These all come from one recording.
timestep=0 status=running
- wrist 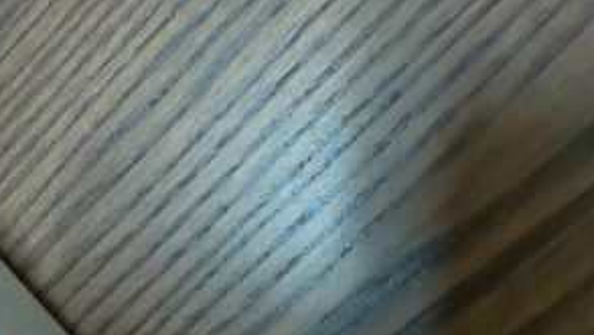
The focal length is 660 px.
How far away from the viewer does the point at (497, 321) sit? 10.4 cm
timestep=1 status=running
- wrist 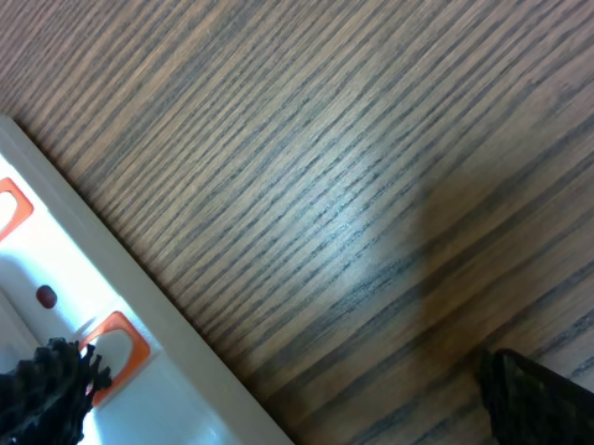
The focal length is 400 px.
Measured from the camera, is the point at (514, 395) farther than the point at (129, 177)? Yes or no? No
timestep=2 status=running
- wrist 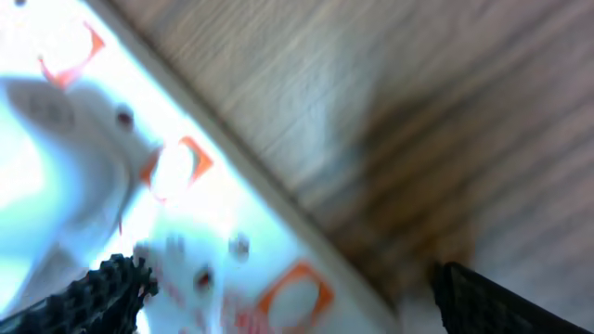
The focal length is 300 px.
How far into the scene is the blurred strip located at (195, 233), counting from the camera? 9.4 cm
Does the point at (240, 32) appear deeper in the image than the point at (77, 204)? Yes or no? Yes
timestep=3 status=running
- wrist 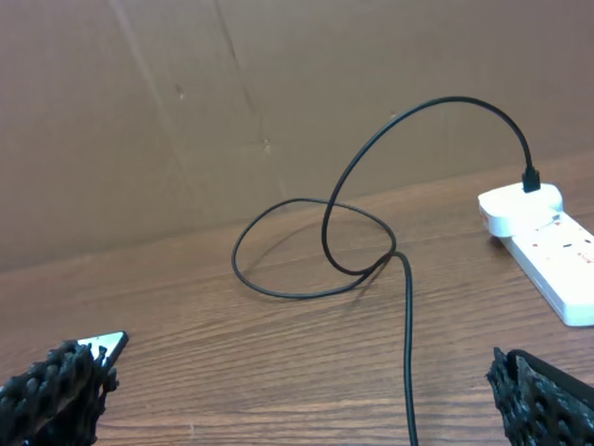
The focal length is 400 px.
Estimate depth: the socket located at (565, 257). 33.1 cm
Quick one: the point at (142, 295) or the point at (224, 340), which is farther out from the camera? The point at (142, 295)
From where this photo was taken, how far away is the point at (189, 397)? 35.6 cm
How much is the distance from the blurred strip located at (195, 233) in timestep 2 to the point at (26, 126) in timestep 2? 5.0 cm
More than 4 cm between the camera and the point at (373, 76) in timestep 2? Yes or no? Yes
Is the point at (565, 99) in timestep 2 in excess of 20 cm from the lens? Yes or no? No
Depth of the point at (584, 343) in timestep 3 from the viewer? 28.2 cm
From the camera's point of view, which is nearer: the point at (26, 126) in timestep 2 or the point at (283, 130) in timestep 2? The point at (26, 126) in timestep 2
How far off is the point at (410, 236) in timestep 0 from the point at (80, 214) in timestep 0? 5.9 cm
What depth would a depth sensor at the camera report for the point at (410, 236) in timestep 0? 10.7 cm
